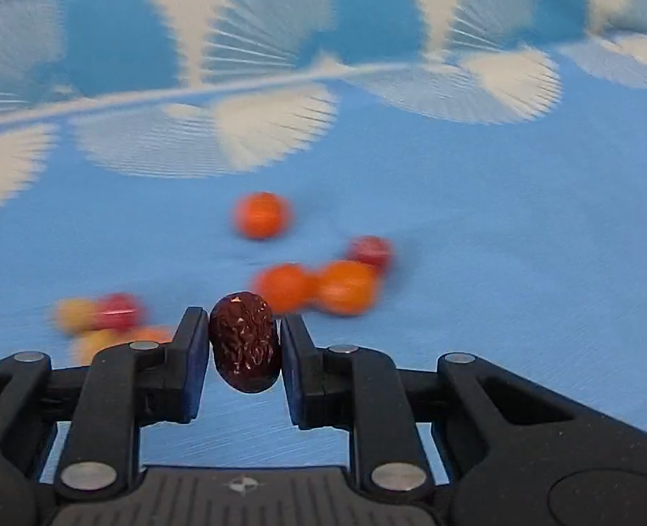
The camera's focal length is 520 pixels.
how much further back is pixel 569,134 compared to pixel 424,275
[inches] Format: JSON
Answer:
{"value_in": 5.2}
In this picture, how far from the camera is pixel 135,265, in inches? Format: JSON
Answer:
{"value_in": 14.3}
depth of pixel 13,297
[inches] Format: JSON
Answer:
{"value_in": 13.2}
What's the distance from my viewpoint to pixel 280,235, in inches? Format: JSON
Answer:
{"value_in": 15.2}
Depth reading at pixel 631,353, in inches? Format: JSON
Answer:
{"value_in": 11.6}
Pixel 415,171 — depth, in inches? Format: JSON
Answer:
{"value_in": 17.4}
